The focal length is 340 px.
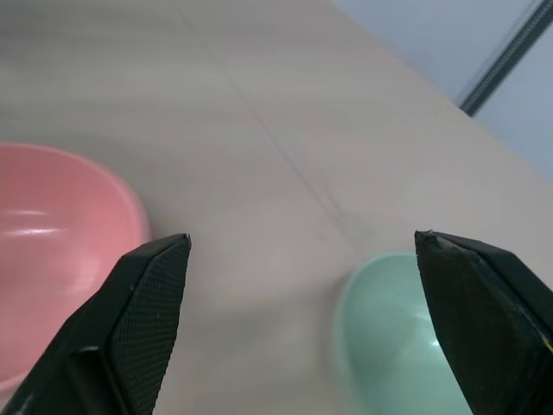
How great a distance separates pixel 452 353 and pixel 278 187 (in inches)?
8.73

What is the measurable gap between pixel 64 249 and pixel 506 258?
0.703 ft

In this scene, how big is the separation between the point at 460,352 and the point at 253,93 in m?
0.350

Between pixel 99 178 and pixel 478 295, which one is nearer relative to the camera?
pixel 478 295

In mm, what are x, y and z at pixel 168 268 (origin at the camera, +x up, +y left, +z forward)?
(-15, 25, 84)

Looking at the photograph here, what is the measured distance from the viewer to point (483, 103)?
2.165 ft

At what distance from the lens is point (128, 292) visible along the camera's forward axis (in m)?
0.065

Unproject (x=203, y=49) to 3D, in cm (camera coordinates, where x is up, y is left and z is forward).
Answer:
(19.5, 8.5, 42.0)

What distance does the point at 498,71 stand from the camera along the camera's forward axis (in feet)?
2.103

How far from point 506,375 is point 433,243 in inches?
1.42

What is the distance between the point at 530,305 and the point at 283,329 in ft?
0.512

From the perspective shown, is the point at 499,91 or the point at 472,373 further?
the point at 499,91

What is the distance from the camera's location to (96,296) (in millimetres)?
64

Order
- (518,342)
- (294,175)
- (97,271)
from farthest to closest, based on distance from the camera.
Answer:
1. (294,175)
2. (97,271)
3. (518,342)

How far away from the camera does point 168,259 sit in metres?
0.084

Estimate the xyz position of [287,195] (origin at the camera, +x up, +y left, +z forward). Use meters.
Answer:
(0.010, -0.013, 0.288)

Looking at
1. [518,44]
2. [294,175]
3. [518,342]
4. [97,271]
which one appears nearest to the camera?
[518,342]

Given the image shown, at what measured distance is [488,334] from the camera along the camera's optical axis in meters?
0.066

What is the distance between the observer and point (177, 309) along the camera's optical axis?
0.088 metres

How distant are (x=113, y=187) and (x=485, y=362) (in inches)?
7.66

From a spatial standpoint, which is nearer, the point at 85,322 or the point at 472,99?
the point at 85,322

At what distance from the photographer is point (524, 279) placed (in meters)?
0.066

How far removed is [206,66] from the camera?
0.394 metres
